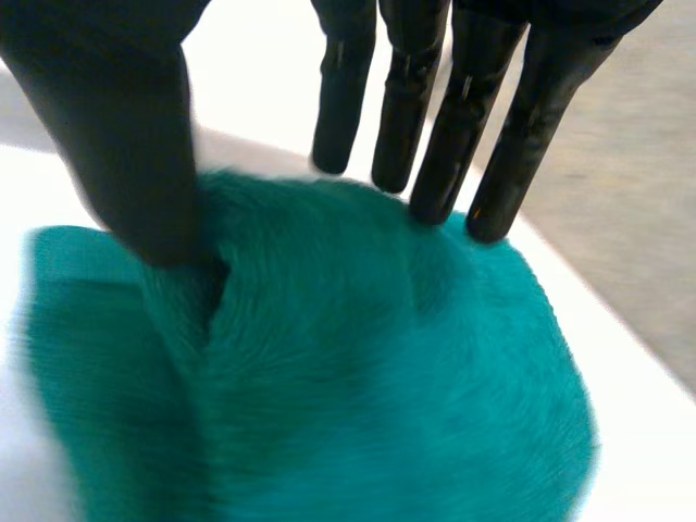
Checking: how far is the surface at column 589, row 357 from my camera right now? Use cm. 42.2
What's the distance from my viewpoint to the surface at column 585, row 189? Use cm. 62.4
Is the separation between the surface at column 660, row 361 and the camera under 100 cm? Return a boolean. True
Estimate the camera's range to the surface at column 570, row 269. Use cm. 62.7
Need depth of the surface at column 665, row 129 from the camera. Use cm. 55.7
Depth of the surface at column 237, row 73 from the viewer? Use cm. 58.5
What depth does the camera see the surface at column 524, row 244 at? Use cm. 59.6
